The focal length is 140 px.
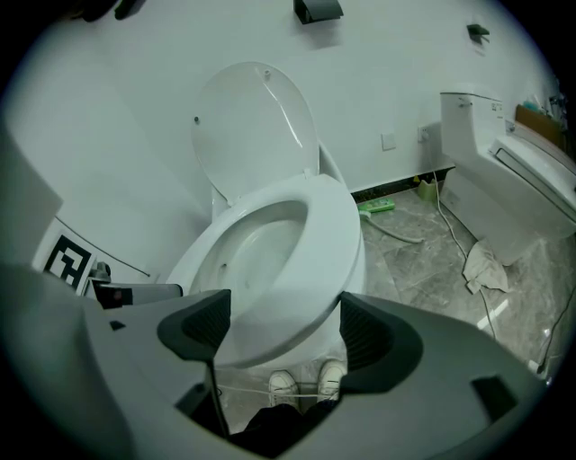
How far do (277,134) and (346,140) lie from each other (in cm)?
45.6

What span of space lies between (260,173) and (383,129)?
0.685m

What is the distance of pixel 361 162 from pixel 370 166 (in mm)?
67

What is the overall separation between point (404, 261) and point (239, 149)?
77.3 cm

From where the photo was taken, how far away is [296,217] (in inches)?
16.18

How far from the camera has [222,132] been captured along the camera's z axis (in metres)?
0.335

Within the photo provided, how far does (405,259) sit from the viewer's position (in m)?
0.486

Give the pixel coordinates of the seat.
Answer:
(328,234)

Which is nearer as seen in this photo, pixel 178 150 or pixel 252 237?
pixel 252 237

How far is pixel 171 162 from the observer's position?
665 mm

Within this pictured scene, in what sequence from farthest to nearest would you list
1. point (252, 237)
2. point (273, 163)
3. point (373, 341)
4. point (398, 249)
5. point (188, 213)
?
point (188, 213), point (398, 249), point (252, 237), point (273, 163), point (373, 341)

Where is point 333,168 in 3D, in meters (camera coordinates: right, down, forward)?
(0.117, -0.150, 0.320)

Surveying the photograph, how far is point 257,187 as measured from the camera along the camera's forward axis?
418 mm

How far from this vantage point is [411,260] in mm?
469

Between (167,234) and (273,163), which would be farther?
(167,234)

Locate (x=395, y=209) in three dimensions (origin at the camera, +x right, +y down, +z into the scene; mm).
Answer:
(642, -105, 680)

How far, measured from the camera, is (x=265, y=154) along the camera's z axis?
0.366m

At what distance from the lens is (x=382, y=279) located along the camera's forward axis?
1.571 feet
